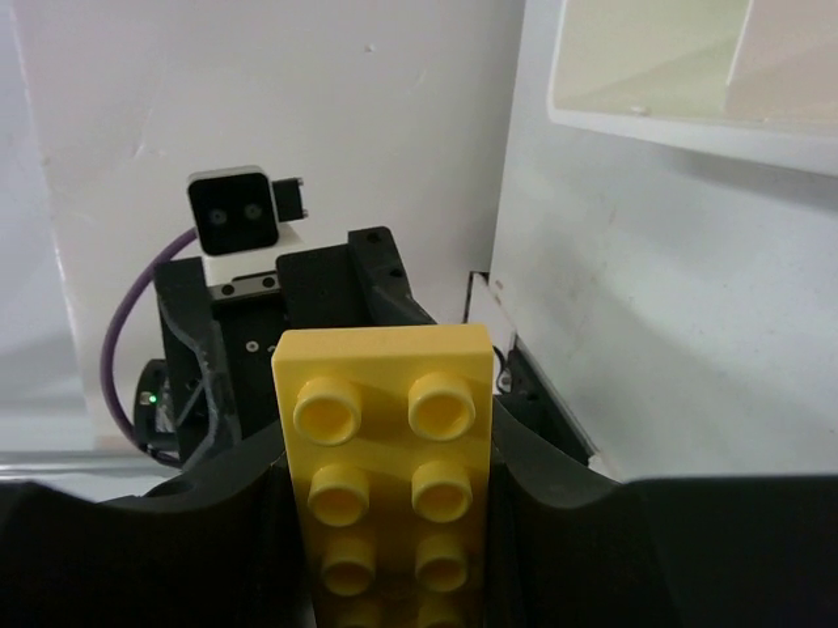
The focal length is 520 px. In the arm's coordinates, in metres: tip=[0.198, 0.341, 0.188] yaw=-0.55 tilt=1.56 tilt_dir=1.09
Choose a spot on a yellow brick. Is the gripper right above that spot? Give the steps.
Yellow brick: at (386, 445)
Going straight down, the gripper lands: right of the image
Gap right in the image ≈ 0.056 m (measured in the arm's xy plane; from this camera angle, the point appears left of the landing spot)
Gap up in the image ≈ -0.041 m
Image right, in the arm's axes = (cos(yaw), sin(yaw)) = (cos(-0.55), sin(-0.55)) = (0.853, -0.523)
Image up, in the arm's axes = (-sin(yaw), cos(yaw)) = (0.523, 0.853)
Move = gap right × image right + gap up × image up = 0.056 × (0.853, -0.523) + (-0.041) × (0.523, 0.853) = (0.026, -0.064) m
New position = tip + move = (0.198, 0.341) + (0.026, -0.064) = (0.224, 0.277) m
Length of the move = √(0.026² + (-0.064)²) = 0.069 m
Lined up (within 0.02 m)? 0.069 ≥ 0.02, so no
